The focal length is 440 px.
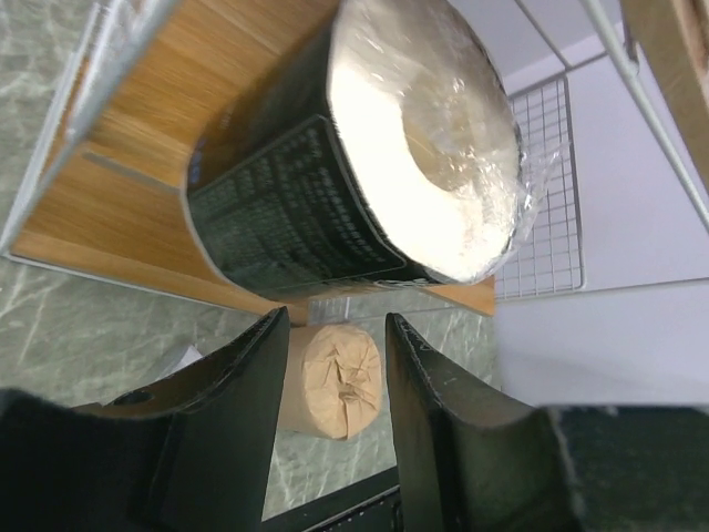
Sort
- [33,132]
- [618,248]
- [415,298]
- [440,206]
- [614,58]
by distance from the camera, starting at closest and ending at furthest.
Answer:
[614,58]
[440,206]
[33,132]
[415,298]
[618,248]

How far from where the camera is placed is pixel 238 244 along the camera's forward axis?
0.164m

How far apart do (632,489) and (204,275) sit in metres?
0.440

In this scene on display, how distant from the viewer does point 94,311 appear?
0.374 meters

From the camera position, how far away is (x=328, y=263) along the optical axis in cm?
14.0

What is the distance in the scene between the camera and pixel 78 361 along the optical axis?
1.179ft

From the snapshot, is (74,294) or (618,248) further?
(618,248)

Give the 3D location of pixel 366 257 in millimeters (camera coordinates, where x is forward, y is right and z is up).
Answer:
(129, 4, 3)

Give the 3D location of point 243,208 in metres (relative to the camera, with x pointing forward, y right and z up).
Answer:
(0.152, -0.039, 0.021)

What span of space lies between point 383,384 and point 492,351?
0.322 meters

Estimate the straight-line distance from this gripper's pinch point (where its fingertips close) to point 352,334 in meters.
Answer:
0.275

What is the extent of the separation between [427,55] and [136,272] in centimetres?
34.3

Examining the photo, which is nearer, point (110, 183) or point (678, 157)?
point (678, 157)

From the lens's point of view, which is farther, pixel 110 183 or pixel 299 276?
pixel 110 183

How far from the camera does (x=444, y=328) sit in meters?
0.732

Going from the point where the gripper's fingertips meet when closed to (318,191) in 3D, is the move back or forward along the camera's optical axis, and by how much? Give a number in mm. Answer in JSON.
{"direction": "back", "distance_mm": 25}

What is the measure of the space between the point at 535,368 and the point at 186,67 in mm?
817

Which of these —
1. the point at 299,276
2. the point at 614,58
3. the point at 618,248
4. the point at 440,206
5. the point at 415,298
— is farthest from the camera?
the point at 618,248

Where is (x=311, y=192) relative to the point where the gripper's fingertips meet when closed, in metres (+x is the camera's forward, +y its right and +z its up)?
(-0.023, -0.006, 0.040)

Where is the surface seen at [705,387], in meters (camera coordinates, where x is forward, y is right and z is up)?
(0.645, 0.529, -0.178)

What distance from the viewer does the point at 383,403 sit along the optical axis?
60.4 cm

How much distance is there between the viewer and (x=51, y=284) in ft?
1.164

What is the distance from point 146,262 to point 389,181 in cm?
34.2

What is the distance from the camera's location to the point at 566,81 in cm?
35.6

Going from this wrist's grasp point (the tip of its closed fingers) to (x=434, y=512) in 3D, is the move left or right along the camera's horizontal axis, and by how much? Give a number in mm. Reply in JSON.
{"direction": "right", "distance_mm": 19}

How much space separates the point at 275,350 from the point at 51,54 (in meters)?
0.410

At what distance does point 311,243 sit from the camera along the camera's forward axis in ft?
0.450
